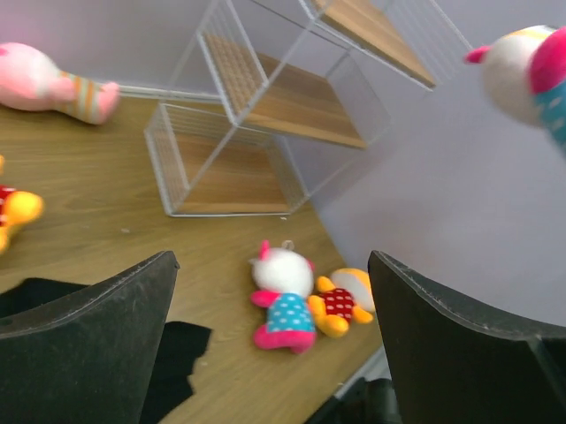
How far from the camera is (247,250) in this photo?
69.2 centimetres

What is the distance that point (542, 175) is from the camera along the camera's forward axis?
61.3cm

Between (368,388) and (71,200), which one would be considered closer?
(71,200)

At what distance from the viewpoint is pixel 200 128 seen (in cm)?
77.4

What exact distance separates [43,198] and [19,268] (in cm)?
11.3

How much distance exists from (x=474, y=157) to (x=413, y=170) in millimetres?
124

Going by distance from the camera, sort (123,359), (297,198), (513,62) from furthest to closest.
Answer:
(297,198), (513,62), (123,359)

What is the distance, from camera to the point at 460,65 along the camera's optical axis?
67.0 cm

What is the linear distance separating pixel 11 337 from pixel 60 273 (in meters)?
0.480

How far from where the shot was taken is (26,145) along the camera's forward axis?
1.726 ft

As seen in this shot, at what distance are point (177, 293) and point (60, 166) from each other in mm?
273

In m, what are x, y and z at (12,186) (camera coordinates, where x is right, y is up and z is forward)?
(-0.385, 0.041, 0.483)

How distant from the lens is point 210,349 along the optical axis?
21.23 inches

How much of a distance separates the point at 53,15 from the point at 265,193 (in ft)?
1.598

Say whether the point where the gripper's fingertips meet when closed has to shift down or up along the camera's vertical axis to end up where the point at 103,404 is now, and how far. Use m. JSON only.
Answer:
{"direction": "down", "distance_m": 0.032}

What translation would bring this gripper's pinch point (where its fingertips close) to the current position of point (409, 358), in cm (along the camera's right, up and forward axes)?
(4.4, -2.4, -4.5)

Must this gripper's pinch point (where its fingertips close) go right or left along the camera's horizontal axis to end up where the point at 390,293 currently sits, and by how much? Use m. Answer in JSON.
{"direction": "right", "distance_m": 0.043}

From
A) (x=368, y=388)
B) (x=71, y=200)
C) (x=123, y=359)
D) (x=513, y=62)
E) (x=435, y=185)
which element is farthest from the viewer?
(x=435, y=185)

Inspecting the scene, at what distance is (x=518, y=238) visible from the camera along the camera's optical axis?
2.142 feet

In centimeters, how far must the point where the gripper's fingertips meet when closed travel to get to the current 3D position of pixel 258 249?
56.7

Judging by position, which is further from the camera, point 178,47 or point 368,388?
point 178,47

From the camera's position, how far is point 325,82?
0.717m

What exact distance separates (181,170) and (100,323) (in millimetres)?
525

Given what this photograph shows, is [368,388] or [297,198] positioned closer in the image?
[368,388]

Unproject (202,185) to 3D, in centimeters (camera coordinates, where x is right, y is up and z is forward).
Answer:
(-16.6, 6.2, 69.1)

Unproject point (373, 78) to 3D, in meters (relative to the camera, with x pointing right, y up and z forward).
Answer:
(0.201, 0.314, 0.783)

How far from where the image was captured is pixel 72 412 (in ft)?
0.261
